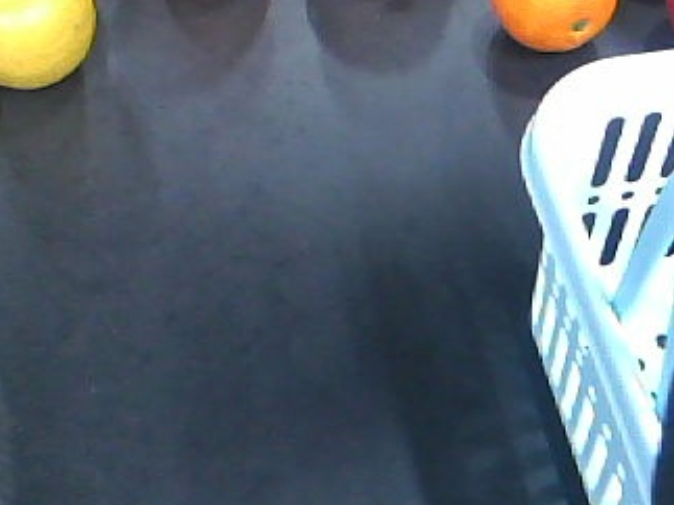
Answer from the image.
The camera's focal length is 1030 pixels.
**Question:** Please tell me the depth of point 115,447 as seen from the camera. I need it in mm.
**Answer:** 482 mm

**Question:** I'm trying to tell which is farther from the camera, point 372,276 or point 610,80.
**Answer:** point 372,276

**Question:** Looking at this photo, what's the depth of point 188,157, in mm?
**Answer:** 579 mm

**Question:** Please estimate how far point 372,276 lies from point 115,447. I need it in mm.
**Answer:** 152 mm

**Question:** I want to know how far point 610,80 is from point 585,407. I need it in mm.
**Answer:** 135 mm

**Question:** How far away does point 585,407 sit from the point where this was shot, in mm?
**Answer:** 432 mm

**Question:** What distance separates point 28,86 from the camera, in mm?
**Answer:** 589 mm

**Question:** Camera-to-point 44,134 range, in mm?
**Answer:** 586 mm

